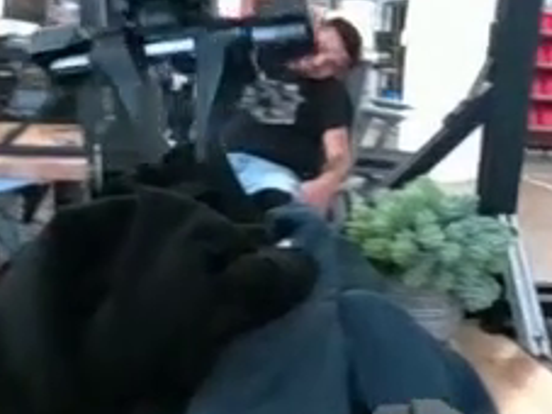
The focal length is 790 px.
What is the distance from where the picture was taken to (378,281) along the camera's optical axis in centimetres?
60.6

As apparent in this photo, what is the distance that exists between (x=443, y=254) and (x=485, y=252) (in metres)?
0.049

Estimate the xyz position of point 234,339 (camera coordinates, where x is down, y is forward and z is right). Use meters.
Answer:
(0.081, 0.476, -0.025)

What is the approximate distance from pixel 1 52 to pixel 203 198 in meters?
2.287

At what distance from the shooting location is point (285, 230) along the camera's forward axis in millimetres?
583

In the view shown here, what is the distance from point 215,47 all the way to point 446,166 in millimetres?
428

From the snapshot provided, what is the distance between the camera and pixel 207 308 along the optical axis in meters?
0.467

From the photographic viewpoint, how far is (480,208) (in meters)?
0.808

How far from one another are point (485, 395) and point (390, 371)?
79mm

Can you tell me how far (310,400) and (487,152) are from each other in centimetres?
42.1

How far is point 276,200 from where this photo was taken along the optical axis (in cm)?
62.1

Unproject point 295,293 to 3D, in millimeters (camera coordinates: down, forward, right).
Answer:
(55, 498, 13)

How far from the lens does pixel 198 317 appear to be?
46.5 centimetres

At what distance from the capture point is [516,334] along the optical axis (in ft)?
2.402

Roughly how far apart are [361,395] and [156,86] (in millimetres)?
232

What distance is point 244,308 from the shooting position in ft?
1.561

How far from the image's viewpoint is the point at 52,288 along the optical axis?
47.3 centimetres

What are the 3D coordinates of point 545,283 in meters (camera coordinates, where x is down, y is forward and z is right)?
(0.090, 0.902, 0.318)
